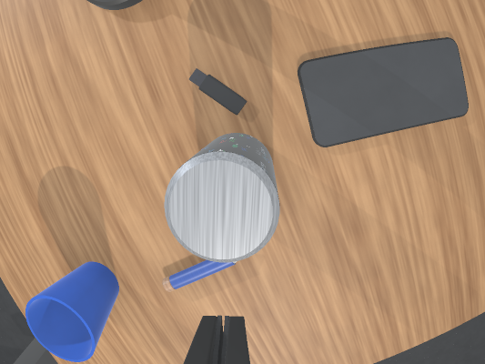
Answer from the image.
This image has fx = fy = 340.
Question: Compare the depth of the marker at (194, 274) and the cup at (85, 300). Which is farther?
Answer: The marker

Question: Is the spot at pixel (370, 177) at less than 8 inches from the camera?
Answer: Nope

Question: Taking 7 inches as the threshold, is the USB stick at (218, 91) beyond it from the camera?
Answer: Yep

